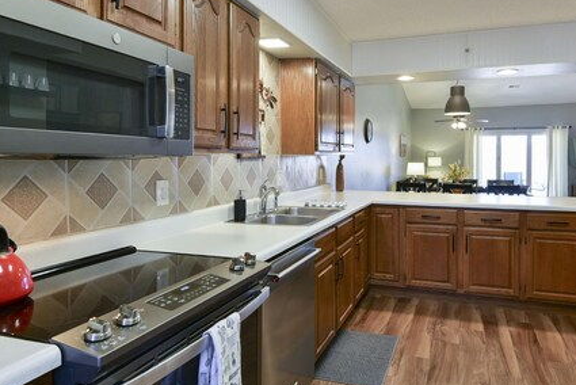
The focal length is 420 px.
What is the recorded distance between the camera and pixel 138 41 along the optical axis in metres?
1.35

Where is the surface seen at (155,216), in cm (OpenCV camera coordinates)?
(-61, 11, 205)

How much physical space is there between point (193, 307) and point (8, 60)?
73 cm

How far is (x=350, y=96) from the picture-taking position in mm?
4091

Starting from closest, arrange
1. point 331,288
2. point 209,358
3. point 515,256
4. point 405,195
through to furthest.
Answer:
point 209,358
point 331,288
point 515,256
point 405,195

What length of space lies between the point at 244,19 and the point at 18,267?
1546 millimetres

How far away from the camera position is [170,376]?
46.4 inches

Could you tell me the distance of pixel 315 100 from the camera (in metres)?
3.21

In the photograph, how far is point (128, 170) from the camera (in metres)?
1.90

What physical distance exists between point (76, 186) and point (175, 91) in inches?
21.6

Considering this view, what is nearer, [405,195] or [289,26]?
[289,26]

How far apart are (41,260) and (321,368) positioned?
5.27 ft

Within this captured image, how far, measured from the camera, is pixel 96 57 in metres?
1.23

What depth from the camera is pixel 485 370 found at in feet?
7.72

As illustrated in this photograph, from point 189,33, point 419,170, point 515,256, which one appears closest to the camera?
point 189,33

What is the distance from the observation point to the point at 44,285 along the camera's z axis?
137cm

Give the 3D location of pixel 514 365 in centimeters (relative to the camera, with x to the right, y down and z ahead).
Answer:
(134, 102, 239)

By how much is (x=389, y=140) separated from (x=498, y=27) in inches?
191

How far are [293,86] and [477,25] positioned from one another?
164 centimetres

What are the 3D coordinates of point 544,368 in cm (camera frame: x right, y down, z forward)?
(150, 102, 234)

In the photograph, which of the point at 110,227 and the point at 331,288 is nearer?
the point at 110,227

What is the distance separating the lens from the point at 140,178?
1963mm

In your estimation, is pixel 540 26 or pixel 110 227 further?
pixel 540 26
